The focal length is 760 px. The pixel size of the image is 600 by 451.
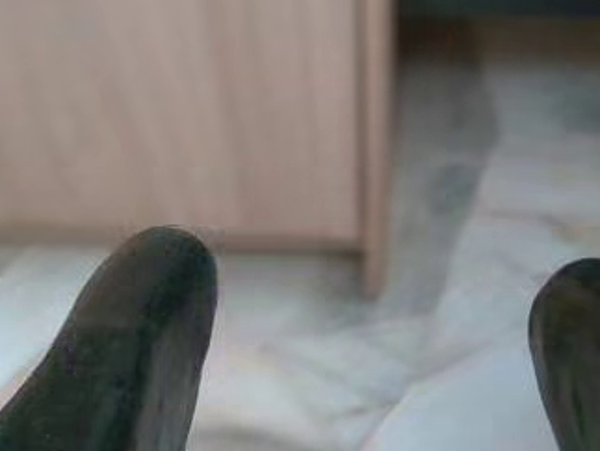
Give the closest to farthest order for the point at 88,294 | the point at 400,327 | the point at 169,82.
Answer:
the point at 88,294, the point at 169,82, the point at 400,327

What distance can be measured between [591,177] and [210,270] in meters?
0.845

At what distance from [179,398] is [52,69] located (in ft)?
1.852

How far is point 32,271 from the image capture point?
0.830 metres

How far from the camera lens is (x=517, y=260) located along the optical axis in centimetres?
80.0

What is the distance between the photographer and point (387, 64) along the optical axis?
584mm

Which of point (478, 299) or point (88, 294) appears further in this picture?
point (478, 299)

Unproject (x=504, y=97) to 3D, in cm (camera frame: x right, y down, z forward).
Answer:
(26.4, -16.5, 97.8)

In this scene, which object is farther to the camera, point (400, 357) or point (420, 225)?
point (420, 225)

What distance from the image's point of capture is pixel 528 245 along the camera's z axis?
81.3 cm

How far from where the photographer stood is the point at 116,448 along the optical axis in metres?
0.061

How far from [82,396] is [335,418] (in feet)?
2.116

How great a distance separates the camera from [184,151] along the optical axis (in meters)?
0.652

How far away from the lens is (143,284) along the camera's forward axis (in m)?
0.086

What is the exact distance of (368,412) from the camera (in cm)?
68.9

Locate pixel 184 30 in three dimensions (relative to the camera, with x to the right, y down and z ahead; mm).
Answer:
(-84, -142, 559)

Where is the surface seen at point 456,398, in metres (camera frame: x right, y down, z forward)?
(0.145, 0.161, 0.695)

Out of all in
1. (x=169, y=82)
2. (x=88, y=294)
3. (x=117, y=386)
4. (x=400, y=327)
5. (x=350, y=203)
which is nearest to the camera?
(x=117, y=386)

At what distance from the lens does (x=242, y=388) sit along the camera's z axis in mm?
714

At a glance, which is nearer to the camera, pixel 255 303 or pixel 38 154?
pixel 38 154

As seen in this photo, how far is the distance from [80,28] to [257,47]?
0.132 metres

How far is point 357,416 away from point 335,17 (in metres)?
0.356

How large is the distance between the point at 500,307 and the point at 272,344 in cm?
23.5
